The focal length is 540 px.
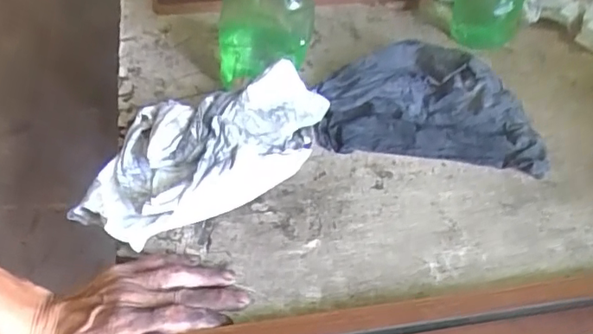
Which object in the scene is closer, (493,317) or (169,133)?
(493,317)

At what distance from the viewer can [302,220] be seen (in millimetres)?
513

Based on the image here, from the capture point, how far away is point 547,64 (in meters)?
0.683

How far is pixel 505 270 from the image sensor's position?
48.9 centimetres

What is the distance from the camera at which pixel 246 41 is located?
572 mm

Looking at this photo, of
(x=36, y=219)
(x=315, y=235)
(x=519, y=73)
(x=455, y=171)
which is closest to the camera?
(x=315, y=235)

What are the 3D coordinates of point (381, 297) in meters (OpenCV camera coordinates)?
(0.073, 0.111, 0.461)

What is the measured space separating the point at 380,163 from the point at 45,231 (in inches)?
46.49

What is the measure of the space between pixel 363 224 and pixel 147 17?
0.410 metres

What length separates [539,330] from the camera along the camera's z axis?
1.447 feet

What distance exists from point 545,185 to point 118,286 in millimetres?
419

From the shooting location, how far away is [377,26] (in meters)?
0.719

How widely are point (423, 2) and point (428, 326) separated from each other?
1.534 ft

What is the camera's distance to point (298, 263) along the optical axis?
1.586 feet

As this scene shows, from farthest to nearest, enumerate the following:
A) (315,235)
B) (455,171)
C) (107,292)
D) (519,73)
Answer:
1. (519,73)
2. (455,171)
3. (315,235)
4. (107,292)

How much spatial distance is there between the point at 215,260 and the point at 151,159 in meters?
0.120

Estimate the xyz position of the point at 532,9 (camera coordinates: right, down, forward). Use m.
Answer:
(0.292, -0.194, 0.666)

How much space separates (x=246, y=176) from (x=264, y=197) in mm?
27

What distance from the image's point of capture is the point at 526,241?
51.0 cm

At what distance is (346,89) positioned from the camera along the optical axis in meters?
0.596

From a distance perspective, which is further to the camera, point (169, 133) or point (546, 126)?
point (546, 126)

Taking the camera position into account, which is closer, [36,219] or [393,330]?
[393,330]

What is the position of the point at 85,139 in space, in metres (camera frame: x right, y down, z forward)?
(-0.606, -0.078, 1.549)
